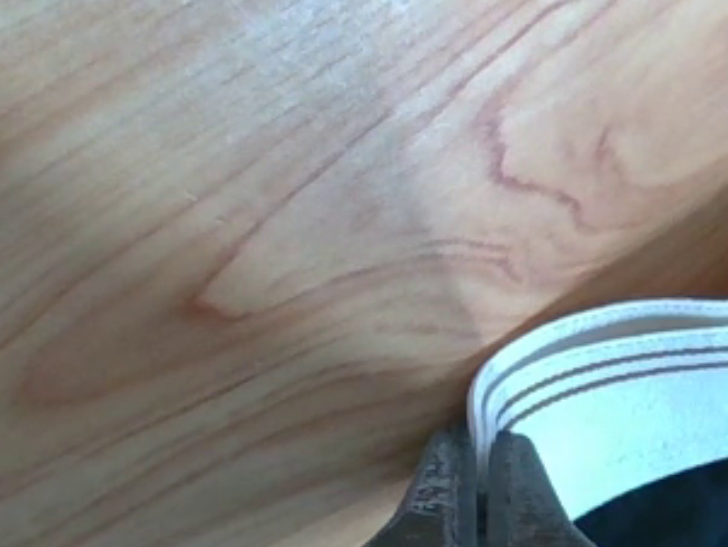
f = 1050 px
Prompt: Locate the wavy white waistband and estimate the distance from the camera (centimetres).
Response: [705, 381], 15.8 cm

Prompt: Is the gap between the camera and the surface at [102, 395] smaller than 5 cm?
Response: no

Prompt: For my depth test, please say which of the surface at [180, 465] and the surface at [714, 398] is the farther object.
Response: the surface at [714, 398]

